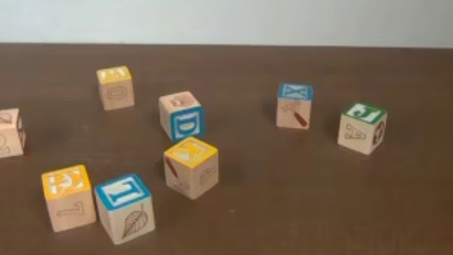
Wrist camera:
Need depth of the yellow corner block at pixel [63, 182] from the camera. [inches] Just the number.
13.5
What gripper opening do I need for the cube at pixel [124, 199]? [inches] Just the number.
1.5
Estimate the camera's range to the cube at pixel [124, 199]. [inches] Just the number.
12.9
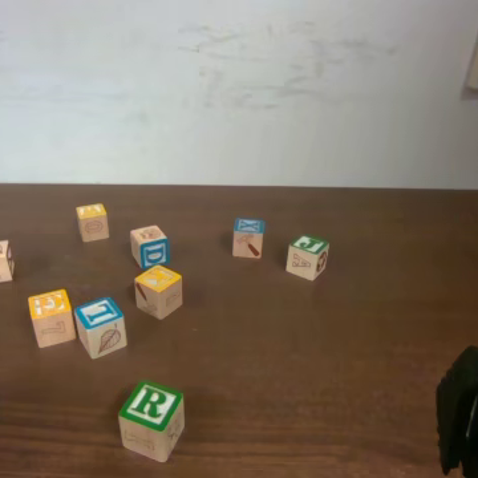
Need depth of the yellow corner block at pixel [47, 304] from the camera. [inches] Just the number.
13.5
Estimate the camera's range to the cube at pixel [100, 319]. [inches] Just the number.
12.9
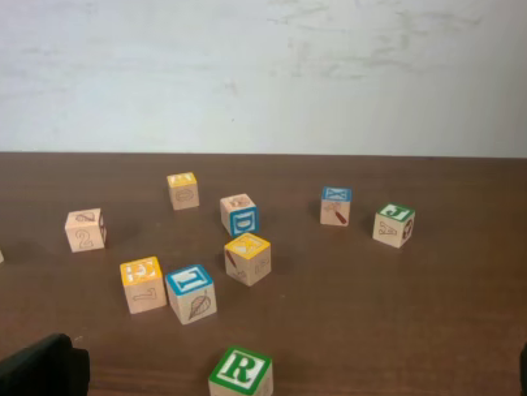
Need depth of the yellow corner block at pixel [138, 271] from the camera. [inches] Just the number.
13.5
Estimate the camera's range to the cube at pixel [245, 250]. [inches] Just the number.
14.4
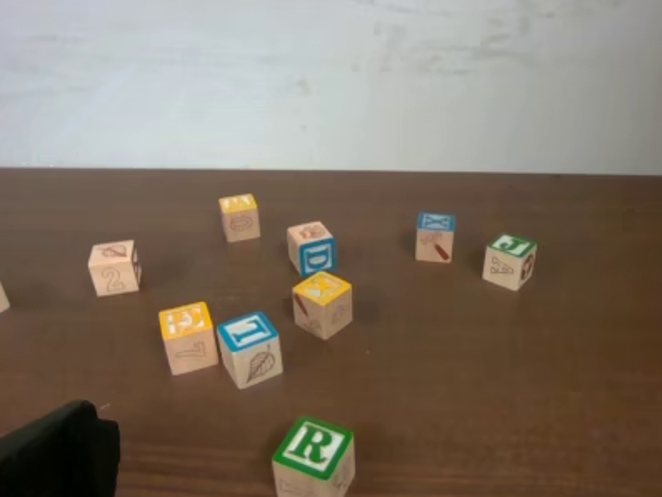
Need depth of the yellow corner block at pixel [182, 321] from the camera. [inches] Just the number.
13.5
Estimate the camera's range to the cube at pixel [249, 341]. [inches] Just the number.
12.8
